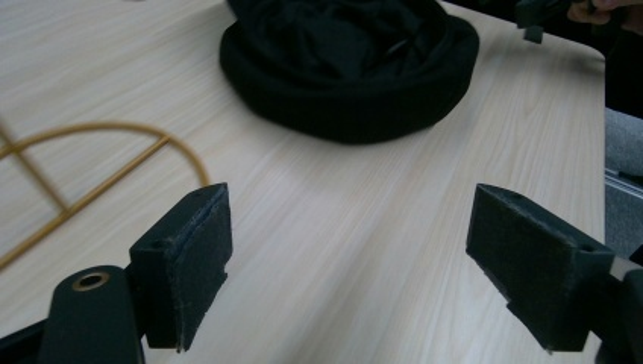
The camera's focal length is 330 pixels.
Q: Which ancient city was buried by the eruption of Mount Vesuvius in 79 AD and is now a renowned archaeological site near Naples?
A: The city was Pompeii.
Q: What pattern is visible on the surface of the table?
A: A pale, streaked wood grain
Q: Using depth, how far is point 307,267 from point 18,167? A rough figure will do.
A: Around 201 mm, point to point.
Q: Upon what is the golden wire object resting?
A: The golden wire object is resting on the table.
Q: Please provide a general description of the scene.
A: A soft, round black cap and a curved golden wire object with crossing bars lie on a light-coloured tabletop. Two dark gripper jaws extend into the foreground from either side. Part of a person's hand is visible in the upper right corner, and a grey floor can be seen beyond the table's edge.
